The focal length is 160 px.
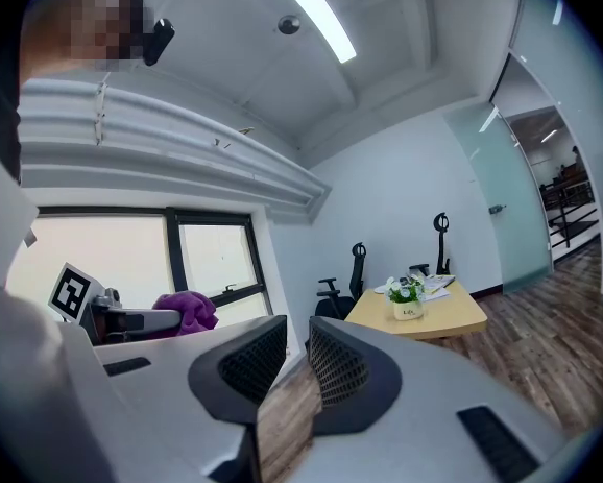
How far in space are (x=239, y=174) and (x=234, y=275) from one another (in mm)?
1052

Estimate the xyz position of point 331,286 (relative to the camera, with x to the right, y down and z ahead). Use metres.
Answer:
(0.410, 0.617, 2.103)

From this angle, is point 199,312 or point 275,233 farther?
point 275,233

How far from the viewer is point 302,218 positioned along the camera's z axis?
2.437 metres

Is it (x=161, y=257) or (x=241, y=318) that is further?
(x=241, y=318)

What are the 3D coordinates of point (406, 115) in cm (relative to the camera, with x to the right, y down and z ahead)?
(146.7, -176.3, 161.6)

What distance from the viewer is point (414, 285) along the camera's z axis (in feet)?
1.836

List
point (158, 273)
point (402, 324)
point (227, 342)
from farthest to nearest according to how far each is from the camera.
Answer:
point (158, 273)
point (402, 324)
point (227, 342)

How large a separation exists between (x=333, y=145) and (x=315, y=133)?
0.497 metres

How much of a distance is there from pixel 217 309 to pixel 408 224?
234.6 cm

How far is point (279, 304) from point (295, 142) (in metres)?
2.719

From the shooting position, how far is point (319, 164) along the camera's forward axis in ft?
8.023

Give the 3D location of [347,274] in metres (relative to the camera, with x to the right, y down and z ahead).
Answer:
(0.688, 0.494, 2.257)

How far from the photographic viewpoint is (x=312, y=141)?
8.288 ft

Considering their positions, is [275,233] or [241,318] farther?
[275,233]

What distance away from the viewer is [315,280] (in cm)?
223.9

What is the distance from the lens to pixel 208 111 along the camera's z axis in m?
1.269

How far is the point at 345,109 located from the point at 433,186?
1872mm

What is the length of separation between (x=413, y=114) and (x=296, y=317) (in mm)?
3075

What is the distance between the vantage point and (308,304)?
1.944 m

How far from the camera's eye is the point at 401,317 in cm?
56.9

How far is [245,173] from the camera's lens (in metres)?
1.472

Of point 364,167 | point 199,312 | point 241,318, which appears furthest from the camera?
point 364,167
